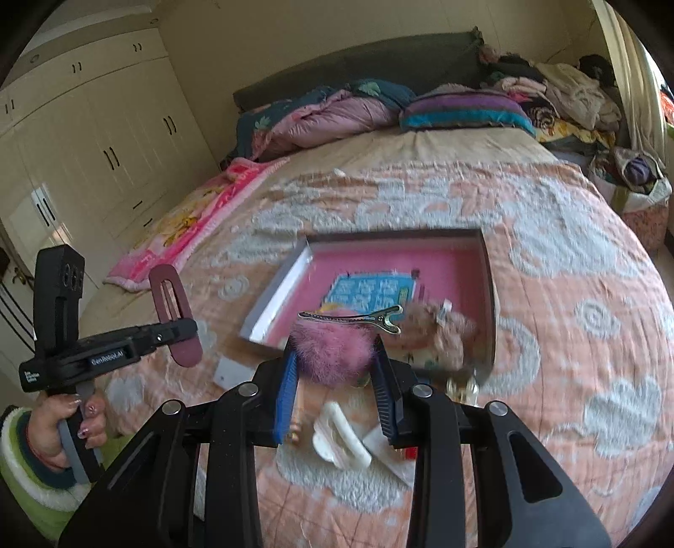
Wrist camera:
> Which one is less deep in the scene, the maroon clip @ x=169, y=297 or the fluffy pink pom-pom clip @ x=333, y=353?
The fluffy pink pom-pom clip
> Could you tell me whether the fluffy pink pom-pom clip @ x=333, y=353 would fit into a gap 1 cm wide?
No
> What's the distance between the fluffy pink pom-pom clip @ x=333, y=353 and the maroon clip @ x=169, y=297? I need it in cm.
Approximately 18.3 cm
